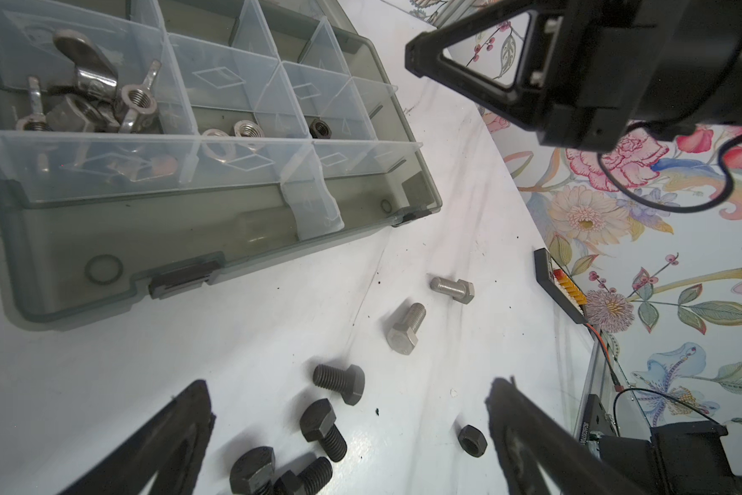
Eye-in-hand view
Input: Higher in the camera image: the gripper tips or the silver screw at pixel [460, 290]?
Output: the silver screw at pixel [460, 290]
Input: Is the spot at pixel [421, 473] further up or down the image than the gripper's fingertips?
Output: down
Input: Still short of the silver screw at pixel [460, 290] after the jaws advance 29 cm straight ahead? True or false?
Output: false
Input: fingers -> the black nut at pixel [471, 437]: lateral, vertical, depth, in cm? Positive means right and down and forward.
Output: [11.1, 18.1, 9.0]
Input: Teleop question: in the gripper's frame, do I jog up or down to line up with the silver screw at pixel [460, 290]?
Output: down
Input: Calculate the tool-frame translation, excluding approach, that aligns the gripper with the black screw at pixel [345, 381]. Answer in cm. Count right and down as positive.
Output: [-0.2, 8.9]
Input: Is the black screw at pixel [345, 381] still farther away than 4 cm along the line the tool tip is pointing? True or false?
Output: true
